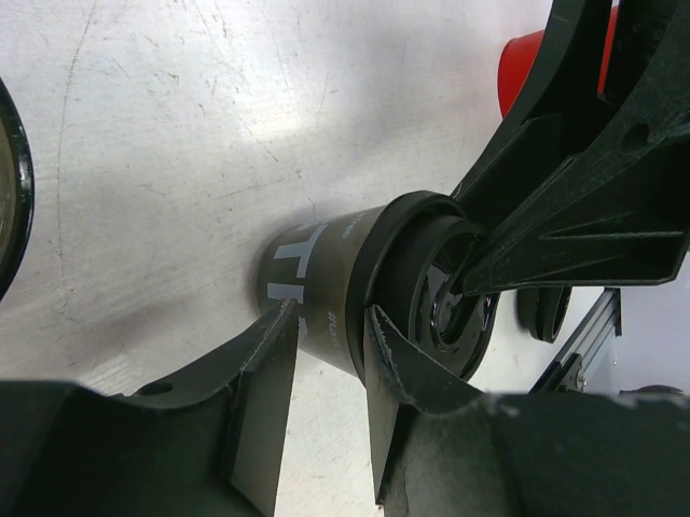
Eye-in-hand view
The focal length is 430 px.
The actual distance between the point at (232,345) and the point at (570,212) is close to 127 millimeters.
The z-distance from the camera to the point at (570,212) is 153 millimeters.
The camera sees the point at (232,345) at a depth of 101 millimeters.
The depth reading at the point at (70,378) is 169 millimeters.
